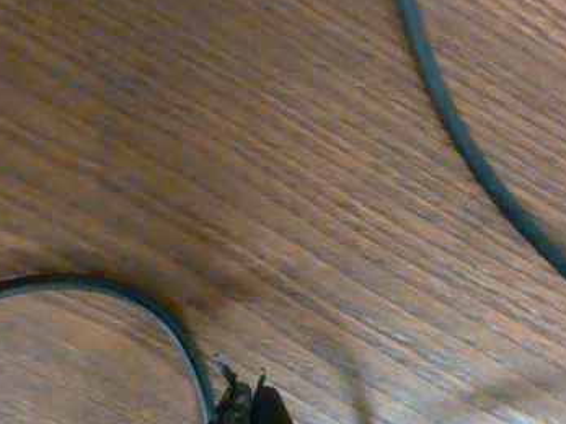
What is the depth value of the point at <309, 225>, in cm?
11.3 cm

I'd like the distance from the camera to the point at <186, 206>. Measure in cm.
11.1 cm

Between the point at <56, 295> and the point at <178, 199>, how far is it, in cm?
3.4 cm

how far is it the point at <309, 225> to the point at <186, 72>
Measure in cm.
4.1 cm

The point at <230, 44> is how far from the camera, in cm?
10.9 cm

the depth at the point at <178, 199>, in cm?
11.1 cm

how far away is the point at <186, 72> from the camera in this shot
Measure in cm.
10.8 cm

